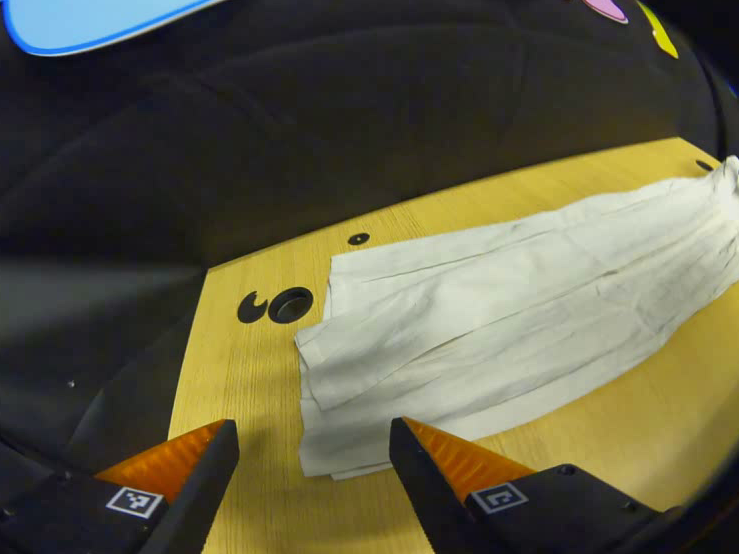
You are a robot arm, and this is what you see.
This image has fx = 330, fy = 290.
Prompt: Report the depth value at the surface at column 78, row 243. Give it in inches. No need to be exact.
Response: 11 in

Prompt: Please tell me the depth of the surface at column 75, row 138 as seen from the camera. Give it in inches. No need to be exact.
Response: 7 in

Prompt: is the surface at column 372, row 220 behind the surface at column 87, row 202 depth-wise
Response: yes

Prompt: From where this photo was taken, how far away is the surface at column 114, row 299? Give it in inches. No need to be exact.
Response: 14 in

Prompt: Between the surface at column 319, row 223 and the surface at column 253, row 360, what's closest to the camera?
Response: the surface at column 253, row 360

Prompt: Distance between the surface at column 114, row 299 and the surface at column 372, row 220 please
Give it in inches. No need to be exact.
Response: 16 in

